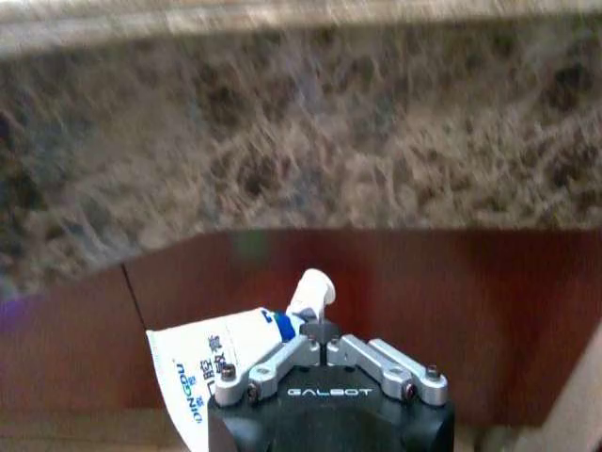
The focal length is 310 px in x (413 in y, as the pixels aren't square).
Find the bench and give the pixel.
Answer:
[301, 141]

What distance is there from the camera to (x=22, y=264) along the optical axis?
325 mm

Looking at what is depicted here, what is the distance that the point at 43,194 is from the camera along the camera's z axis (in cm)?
30.7

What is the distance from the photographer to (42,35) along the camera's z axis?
23.9 cm

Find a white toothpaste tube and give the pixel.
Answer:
[224,360]

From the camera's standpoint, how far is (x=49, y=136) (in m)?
0.291

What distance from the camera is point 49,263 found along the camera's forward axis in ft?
1.088
